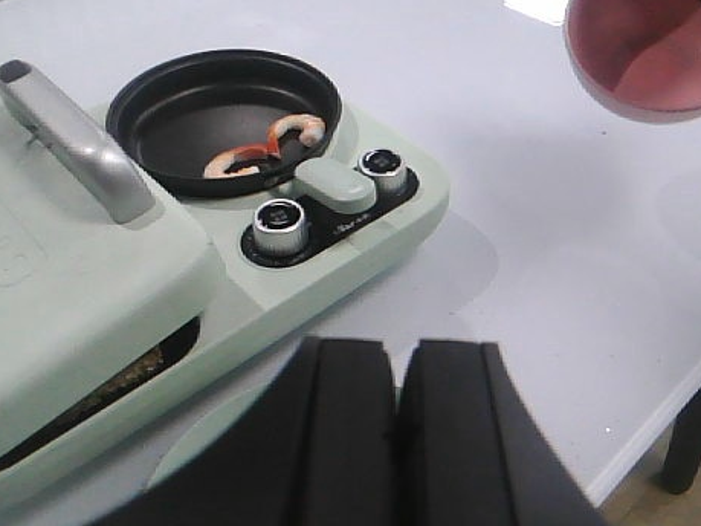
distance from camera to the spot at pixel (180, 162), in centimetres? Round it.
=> Roughly 55 cm.
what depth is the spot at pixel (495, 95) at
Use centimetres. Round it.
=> 69 cm, roughly.
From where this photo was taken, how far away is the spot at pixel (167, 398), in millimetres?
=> The camera is 420 mm from the spot at pixel (167, 398).
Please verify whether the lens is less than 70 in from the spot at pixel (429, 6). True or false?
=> true
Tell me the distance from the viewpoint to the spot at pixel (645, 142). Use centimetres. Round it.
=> It's about 63 cm away.
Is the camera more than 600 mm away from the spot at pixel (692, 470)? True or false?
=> true
